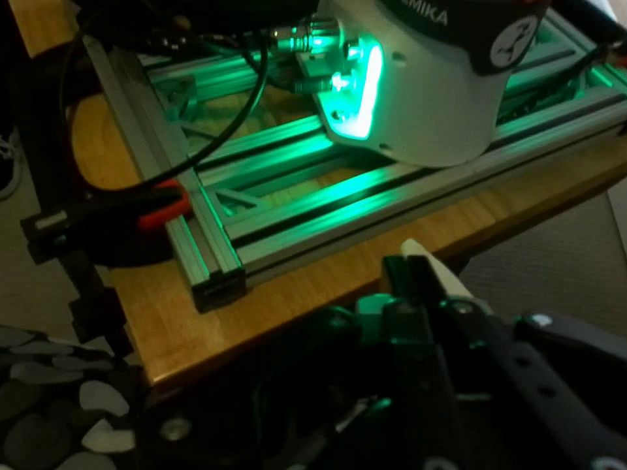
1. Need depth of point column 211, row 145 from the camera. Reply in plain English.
Looks like 34.3 cm.
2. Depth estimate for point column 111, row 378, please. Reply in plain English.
Around 44.1 cm.
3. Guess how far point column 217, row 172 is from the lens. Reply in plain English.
It's about 39.3 cm away.
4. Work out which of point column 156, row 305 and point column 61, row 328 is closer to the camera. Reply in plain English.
Point column 156, row 305.
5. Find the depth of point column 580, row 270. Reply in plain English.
Depth: 127.9 cm.
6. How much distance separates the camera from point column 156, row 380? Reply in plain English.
I'd say 32.2 cm.
